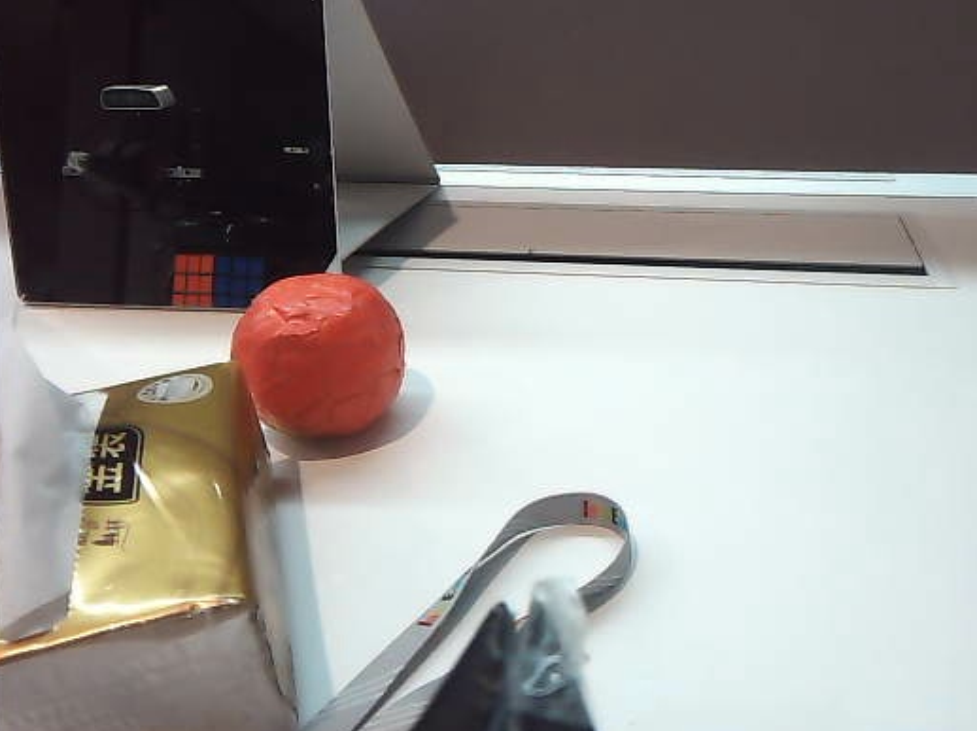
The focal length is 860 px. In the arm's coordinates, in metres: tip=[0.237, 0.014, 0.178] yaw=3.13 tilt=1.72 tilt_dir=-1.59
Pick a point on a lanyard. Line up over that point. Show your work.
Lanyard: pixel (547, 512)
Where the gripper would land: below the image
Error right in the image ≈ -0.020 m
Error up in the image ≈ 0.204 m
Image right, in the arm's axes = (cos(yaw), sin(yaw)) = (cos(3.13), sin(3.13)) = (-1.000, 0.012)
Image up, in the arm's axes = (-sin(yaw), cos(yaw)) = (-0.012, -1.000)
Move = error right × image right + error up × image up = -0.020 × (-1.000, 0.012) + 0.204 × (-0.012, -1.000) = (0.018, -0.204) m
Target = tip + move = (0.237, 0.014) + (0.018, -0.204) = (0.255, -0.190) m
Length of the move = √(0.018² + (-0.204)²) = 0.205 m
Lined up to begin with (within 0.02 m)? 0.205 ≥ 0.02, so no
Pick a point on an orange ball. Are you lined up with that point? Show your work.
Orange ball: pixel (318, 354)
Where the gripper would land: below the image
Error right in the image ≈ -0.115 m
Error up in the image ≈ 0.237 m
Image right, in the arm's axes = (cos(yaw), sin(yaw)) = (cos(3.13), sin(3.13)) = (-1.000, 0.012)
Image up, in the arm's axes = (-sin(yaw), cos(yaw)) = (-0.012, -1.000)
Move = error right × image right + error up × image up = -0.115 × (-1.000, 0.012) + 0.237 × (-0.012, -1.000) = (0.112, -0.238) m
Target = tip + move = (0.237, 0.014) + (0.112, -0.238) = (0.349, -0.224) m
Length of the move = √(0.112² + (-0.238)²) = 0.263 m
Lined up (within 0.02 m)? 0.263 ≥ 0.02, so no
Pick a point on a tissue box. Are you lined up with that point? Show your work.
Tissue box: pixel (150, 514)
Where the gripper would land: below the image
Error right in the image ≈ -0.130 m
Error up in the image ≈ 0.131 m
Image right, in the arm's axes = (cos(yaw), sin(yaw)) = (cos(3.13), sin(3.13)) = (-1.000, 0.012)
Image up, in the arm's axes = (-sin(yaw), cos(yaw)) = (-0.012, -1.000)
Move = error right × image right + error up × image up = -0.130 × (-1.000, 0.012) + 0.131 × (-0.012, -1.000) = (0.128, -0.133) m
Target = tip + move = (0.237, 0.014) + (0.128, -0.133) = (0.365, -0.119) m
Length of the move = √(0.128² + (-0.133)²) = 0.185 m
Lined up (within 0.02 m)? 0.185 ≥ 0.02, so no
